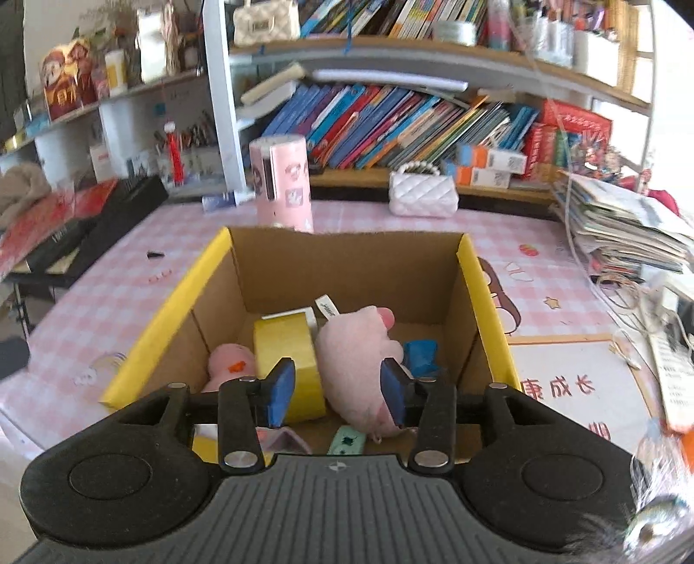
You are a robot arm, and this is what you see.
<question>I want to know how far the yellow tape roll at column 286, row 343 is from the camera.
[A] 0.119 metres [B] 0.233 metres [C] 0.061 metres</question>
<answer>[B] 0.233 metres</answer>
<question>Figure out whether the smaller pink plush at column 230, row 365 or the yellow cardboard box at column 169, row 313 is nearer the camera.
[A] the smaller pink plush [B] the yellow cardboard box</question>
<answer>[B] the yellow cardboard box</answer>
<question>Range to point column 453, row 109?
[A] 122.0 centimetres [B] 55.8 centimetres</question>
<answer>[B] 55.8 centimetres</answer>
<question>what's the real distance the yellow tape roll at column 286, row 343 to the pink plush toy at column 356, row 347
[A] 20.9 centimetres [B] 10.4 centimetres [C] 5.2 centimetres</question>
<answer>[C] 5.2 centimetres</answer>
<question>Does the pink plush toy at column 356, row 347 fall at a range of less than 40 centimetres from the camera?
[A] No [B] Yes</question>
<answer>[B] Yes</answer>
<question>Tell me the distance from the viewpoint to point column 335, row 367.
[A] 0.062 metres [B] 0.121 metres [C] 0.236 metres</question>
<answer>[C] 0.236 metres</answer>
